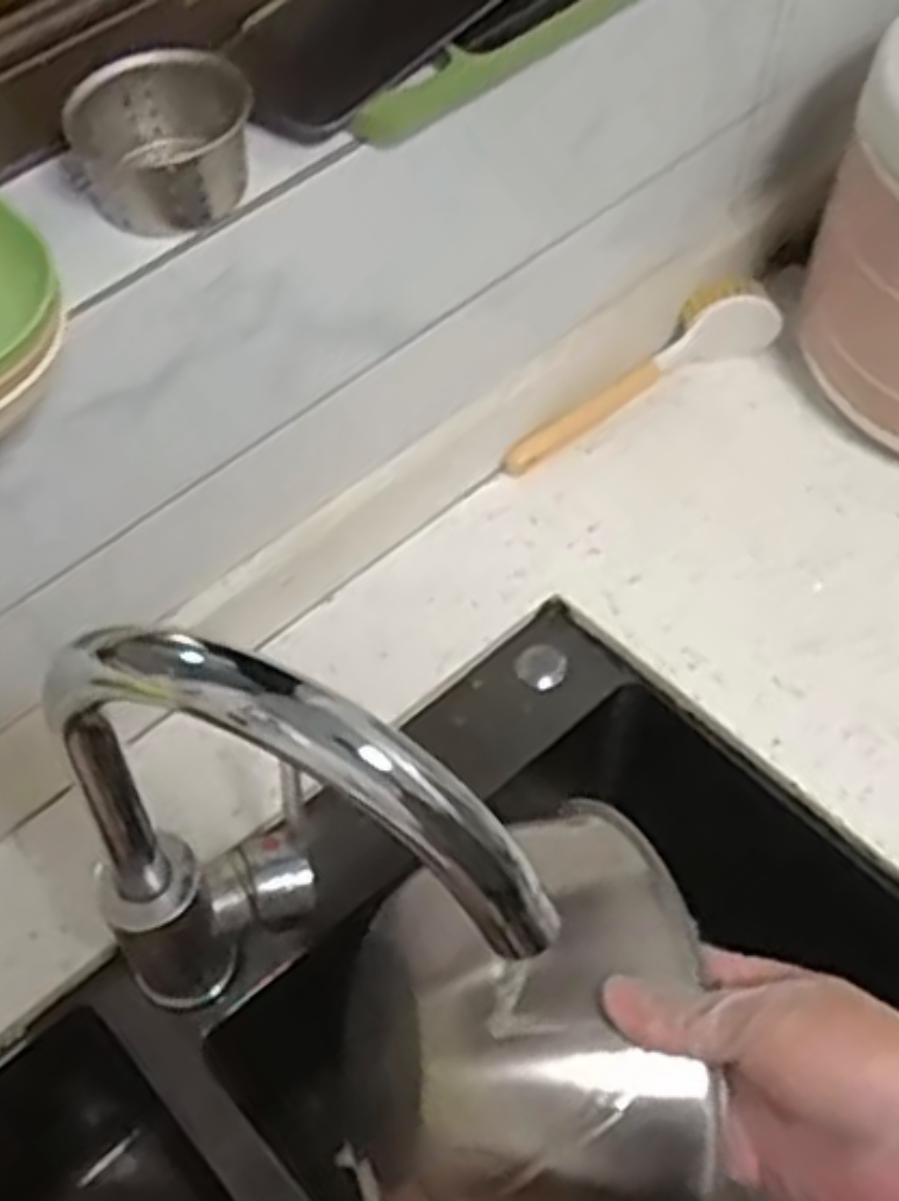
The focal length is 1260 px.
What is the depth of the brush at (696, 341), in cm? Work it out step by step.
Opposite edges: (506, 455), (782, 314)
Real size across the view ~ 19.6 cm
Size in the image = sqrt((782 - 506)**2 + (455 - 314)**2) = 310 px
Distance from the camera = focal length * real size / size in the image = 1260 * 19.6 / 310 = 79.7 cm
